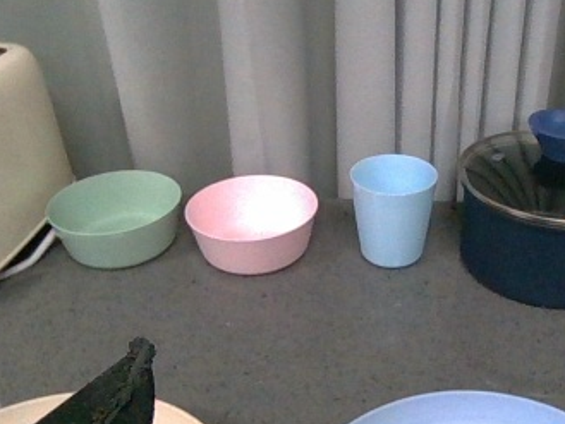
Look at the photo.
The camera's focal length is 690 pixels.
1. What is the distance between the camera and the spot at (383, 285)? In centimeters, please. Roughly is fine.
About 58 centimetres.
2. dist the spot at (383, 285) to the spot at (514, 98)? In centimeters, please. Roughly is fine.
Around 22 centimetres.
3. From the camera, how far is the spot at (215, 270)? In centimeters, please. Roughly is fine.
62 centimetres or so.
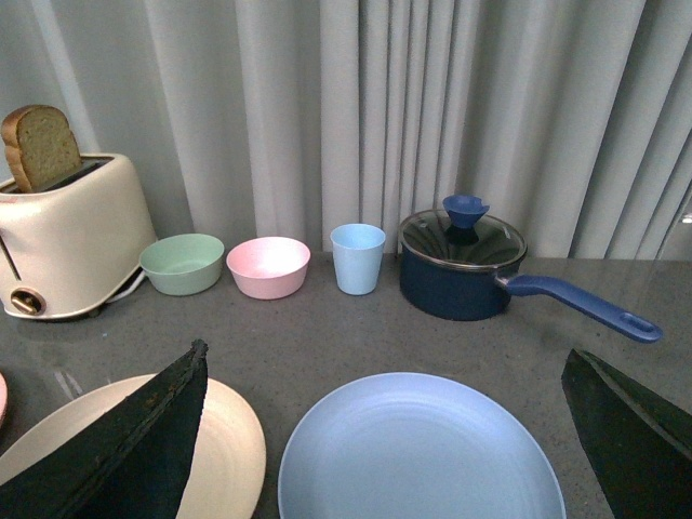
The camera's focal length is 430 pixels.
4. What is the distance between the camera and the dark-blue lidded saucepan @ (460, 276)? In centimeters, please. Roughly is fine.
About 52 centimetres.
5. dist the spot at (400, 196) to the dark-blue lidded saucepan @ (460, 276)? In centimeters, please. Roughly is fine.
Around 19 centimetres.
6. From the camera, how far is the spot at (400, 196)? In centimeters, please. Roughly is fine.
66 centimetres or so.
